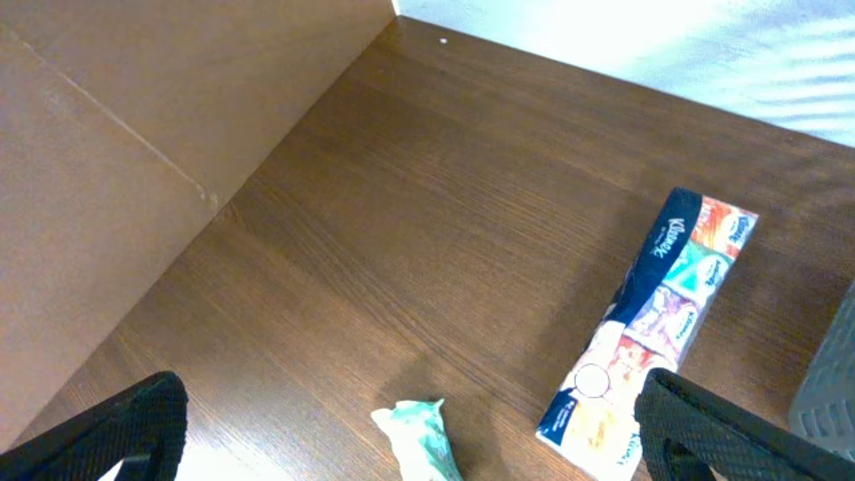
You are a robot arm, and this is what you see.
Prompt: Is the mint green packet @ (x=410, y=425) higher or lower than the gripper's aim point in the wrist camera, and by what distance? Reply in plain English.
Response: Just 9.3 in down.

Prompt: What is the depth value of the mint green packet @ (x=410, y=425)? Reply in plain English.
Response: Its depth is about 14.8 in.

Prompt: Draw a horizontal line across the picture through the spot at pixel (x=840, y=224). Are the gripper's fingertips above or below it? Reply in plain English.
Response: In the picture, the gripper's fingertips are below the spot at pixel (x=840, y=224).

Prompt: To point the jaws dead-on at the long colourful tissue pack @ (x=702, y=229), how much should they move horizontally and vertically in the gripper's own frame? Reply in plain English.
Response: Move the gripper 9.6 in right and 3.4 in down.

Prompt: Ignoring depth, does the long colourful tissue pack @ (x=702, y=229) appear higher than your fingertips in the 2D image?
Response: Yes.

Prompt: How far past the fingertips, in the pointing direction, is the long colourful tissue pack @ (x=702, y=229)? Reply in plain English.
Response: 11.0 in from the fingertips.

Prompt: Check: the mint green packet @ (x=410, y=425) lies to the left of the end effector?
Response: Yes.

